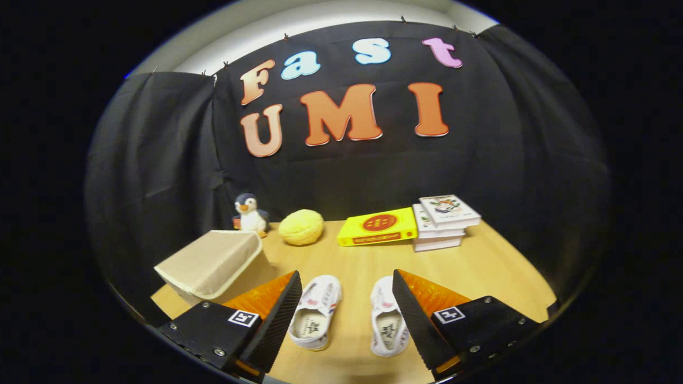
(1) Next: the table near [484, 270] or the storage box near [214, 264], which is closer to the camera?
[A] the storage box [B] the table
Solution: [A]
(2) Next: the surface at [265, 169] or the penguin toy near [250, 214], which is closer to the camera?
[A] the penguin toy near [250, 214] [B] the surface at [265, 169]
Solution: [A]
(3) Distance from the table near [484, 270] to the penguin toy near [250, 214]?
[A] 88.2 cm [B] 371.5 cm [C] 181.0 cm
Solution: [A]
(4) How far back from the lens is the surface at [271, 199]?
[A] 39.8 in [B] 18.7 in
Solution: [A]
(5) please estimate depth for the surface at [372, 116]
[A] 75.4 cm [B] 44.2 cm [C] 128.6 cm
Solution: [A]
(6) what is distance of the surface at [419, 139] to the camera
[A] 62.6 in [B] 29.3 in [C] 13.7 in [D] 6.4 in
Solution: [B]
